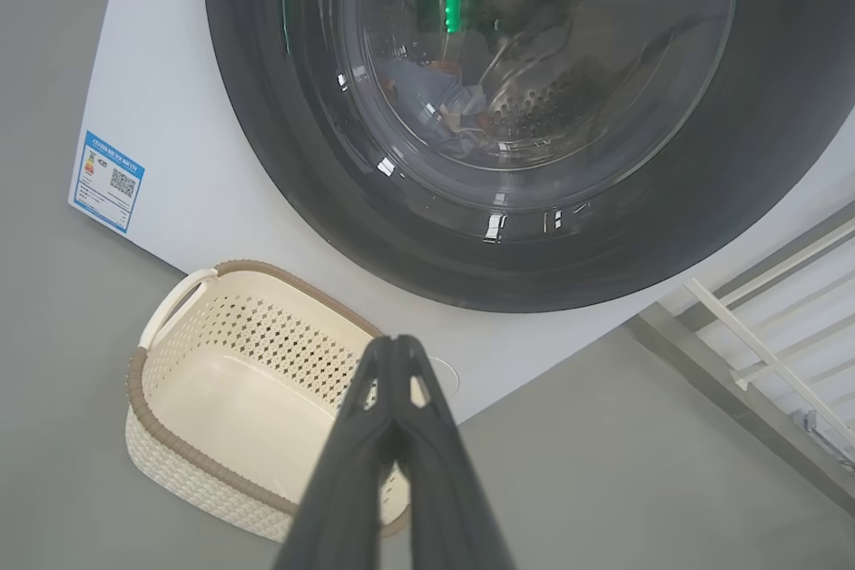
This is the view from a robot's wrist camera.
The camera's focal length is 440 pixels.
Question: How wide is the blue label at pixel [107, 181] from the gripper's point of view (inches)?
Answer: Around 3.0 in across.

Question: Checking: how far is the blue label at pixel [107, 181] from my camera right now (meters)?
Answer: About 0.497 m.

